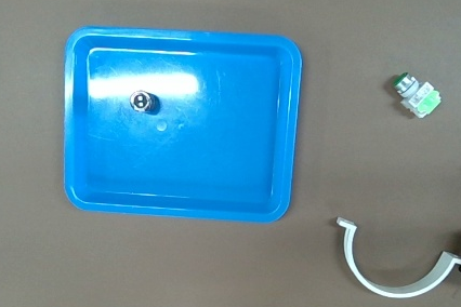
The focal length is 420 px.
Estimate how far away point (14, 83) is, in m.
0.627
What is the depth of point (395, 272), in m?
0.650
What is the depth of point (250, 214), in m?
0.620
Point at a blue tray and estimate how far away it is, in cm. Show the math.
Location: (209, 155)
Opposite edges: (65, 117), (295, 130)
Apparent size = sqrt((295 - 65)**2 + (130 - 117)**2) = 230 px
Physical size ~ 33.2 cm
Depth = focal length * physical size / apparent size = 420 * 33.2 / 230 = 60.6 cm
